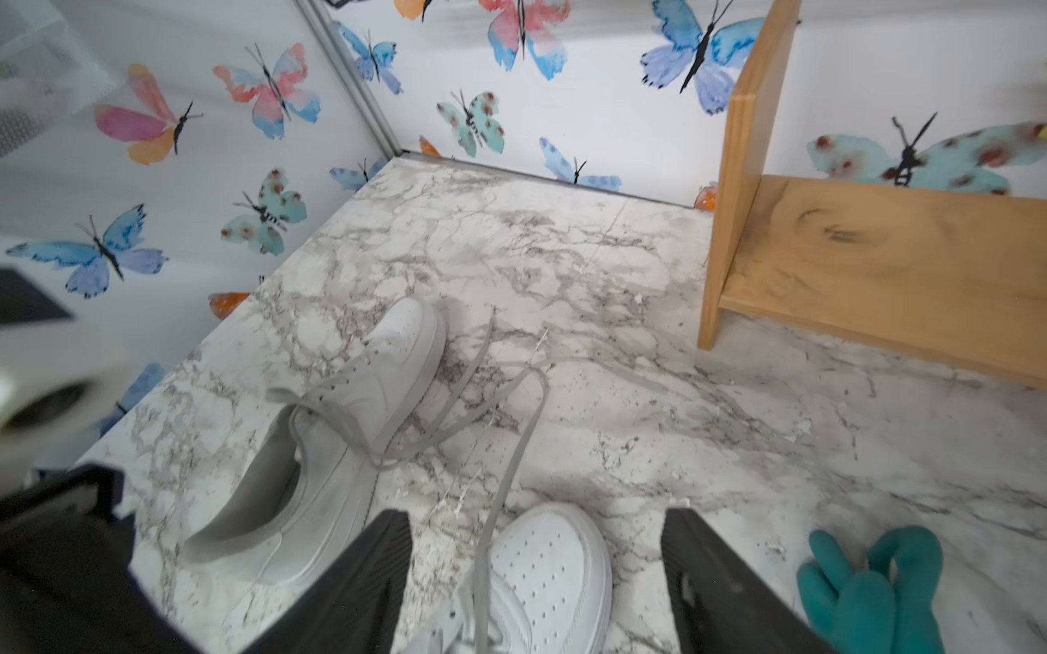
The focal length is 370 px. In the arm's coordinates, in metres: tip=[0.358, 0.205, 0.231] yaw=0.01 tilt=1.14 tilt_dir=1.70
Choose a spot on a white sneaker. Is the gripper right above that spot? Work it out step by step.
White sneaker: pixel (292, 516)
Spot straight below the gripper: (600, 594)
Error right in the image ≈ -0.221 m
Error up in the image ≈ 0.042 m
Image right, in the arm's axes = (cos(yaw), sin(yaw)) = (cos(0.01), sin(0.01)) = (1.000, 0.010)
Image up, in the arm's axes = (-sin(yaw), cos(yaw)) = (-0.010, 1.000)
Move = error right × image right + error up × image up = -0.221 × (1.000, 0.010) + 0.042 × (-0.010, 1.000) = (-0.221, 0.040) m
Target = tip + move = (0.358, 0.205) + (-0.221, 0.040) = (0.137, 0.245) m
Distance to move = √((-0.221)² + 0.040²) = 0.225 m
Lined up (within 0.02 m)? 0.225 ≥ 0.02, so no
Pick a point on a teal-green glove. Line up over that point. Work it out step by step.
Teal-green glove: pixel (848, 600)
Spot straight below the gripper: (600, 594)
Error right in the image ≈ 0.140 m
Error up in the image ≈ -0.004 m
Image right, in the arm's axes = (cos(yaw), sin(yaw)) = (cos(0.01), sin(0.01)) = (1.000, 0.010)
Image up, in the arm's axes = (-sin(yaw), cos(yaw)) = (-0.010, 1.000)
Move = error right × image right + error up × image up = 0.140 × (1.000, 0.010) + (-0.004) × (-0.010, 1.000) = (0.140, -0.003) m
Target = tip + move = (0.358, 0.205) + (0.140, -0.003) = (0.498, 0.202) m
Distance to move = √(0.140² + (-0.003)²) = 0.140 m
Already lined up (within 0.02 m)? 0.140 ≥ 0.02, so no
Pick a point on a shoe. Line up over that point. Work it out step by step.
Shoe: pixel (550, 559)
Spot straight below the gripper: (600, 594)
Error right in the image ≈ -0.029 m
Error up in the image ≈ 0.016 m
Image right, in the arm's axes = (cos(yaw), sin(yaw)) = (cos(0.01), sin(0.01)) = (1.000, 0.010)
Image up, in the arm's axes = (-sin(yaw), cos(yaw)) = (-0.010, 1.000)
Move = error right × image right + error up × image up = -0.029 × (1.000, 0.010) + 0.016 × (-0.010, 1.000) = (-0.029, 0.016) m
Target = tip + move = (0.358, 0.205) + (-0.029, 0.016) = (0.329, 0.221) m
Distance to move = √((-0.029)² + 0.016²) = 0.033 m
Already lined up (within 0.02 m)? 0.033 ≥ 0.02, so no
